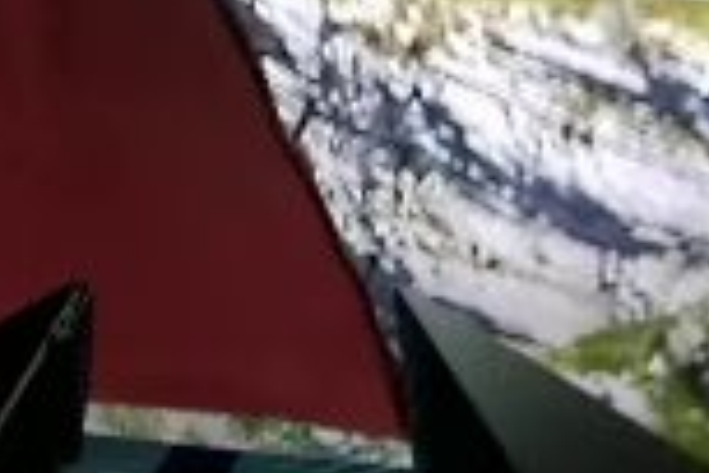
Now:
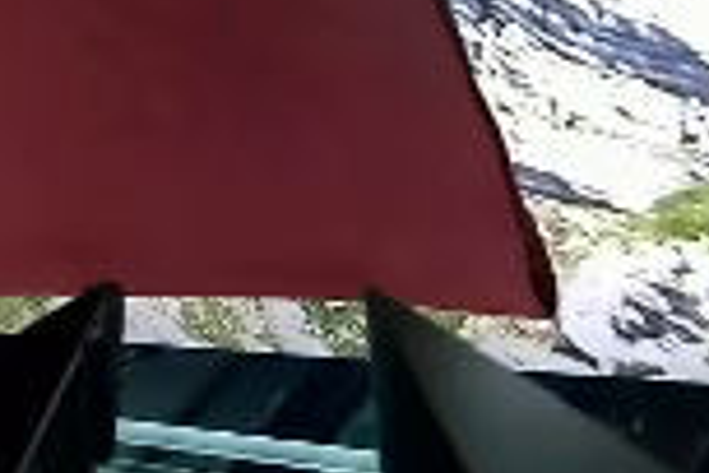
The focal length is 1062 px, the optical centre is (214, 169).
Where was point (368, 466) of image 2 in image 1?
out of view
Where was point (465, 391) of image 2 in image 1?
on the gripper
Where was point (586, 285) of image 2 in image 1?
hidden
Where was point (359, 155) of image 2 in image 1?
[285, 283]
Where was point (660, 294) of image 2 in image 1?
hidden
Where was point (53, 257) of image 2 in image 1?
out of view
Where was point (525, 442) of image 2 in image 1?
on the gripper
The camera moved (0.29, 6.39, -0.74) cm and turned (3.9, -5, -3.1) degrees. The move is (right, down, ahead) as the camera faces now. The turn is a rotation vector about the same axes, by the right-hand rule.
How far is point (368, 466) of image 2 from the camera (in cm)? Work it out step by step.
In image 1: out of view, so can't triangulate
Depth: about 39.1 cm
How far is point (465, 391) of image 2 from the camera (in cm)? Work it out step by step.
In image 1: it moves with the camera, so can't triangulate
Depth: about 14.8 cm
